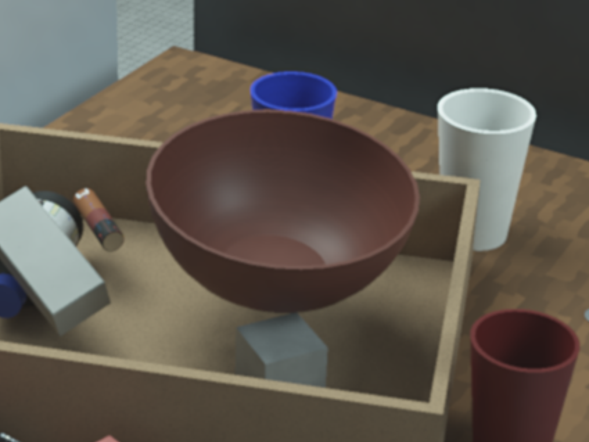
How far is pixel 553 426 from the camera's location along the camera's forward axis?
1029mm

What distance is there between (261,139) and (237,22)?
45.1 cm

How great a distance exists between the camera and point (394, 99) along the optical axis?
1571 mm

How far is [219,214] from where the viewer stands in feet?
3.904

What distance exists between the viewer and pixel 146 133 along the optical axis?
1.444 metres

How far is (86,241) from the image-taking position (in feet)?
4.186

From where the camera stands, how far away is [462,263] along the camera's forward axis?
113.4 centimetres

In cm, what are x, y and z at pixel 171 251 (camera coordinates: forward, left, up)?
(109.1, 8.5, -2.1)

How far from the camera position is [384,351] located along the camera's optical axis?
3.816 feet

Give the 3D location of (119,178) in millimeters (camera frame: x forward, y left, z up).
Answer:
(1287, 143, 35)

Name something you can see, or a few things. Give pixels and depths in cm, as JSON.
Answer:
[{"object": "battery", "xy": [99, 219], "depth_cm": 120.6}, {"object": "bowl", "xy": [280, 208], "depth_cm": 120.5}]

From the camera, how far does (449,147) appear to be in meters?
1.250

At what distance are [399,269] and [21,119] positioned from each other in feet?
1.568

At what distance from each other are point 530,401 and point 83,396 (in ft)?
0.937
